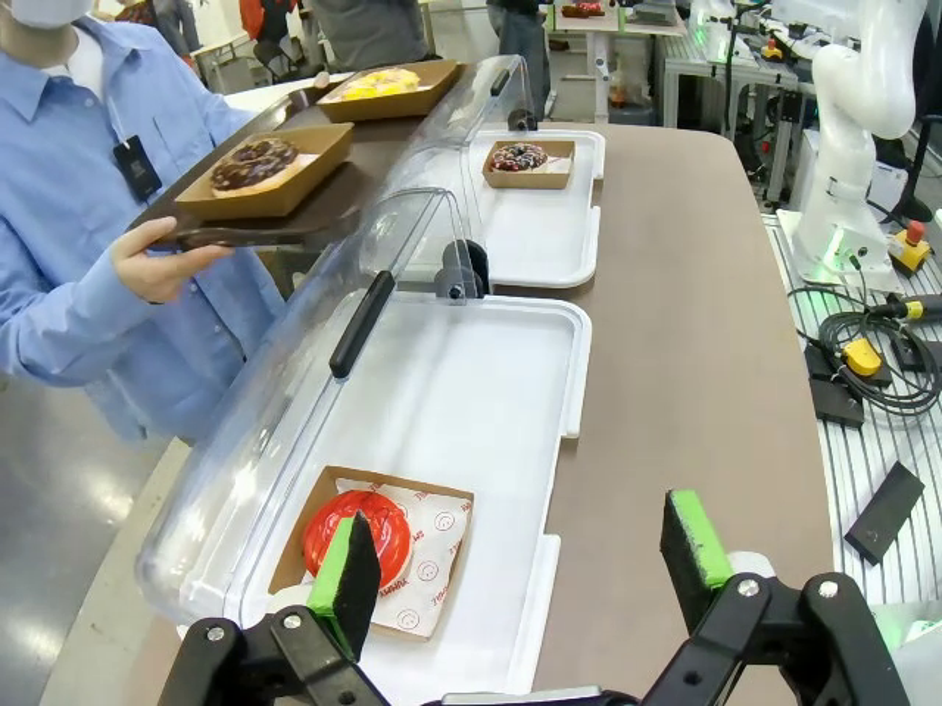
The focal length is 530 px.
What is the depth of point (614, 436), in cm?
49.3
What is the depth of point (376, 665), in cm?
36.5
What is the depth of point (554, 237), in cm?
70.9
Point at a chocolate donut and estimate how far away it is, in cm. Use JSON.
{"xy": [521, 155], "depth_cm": 82.9}
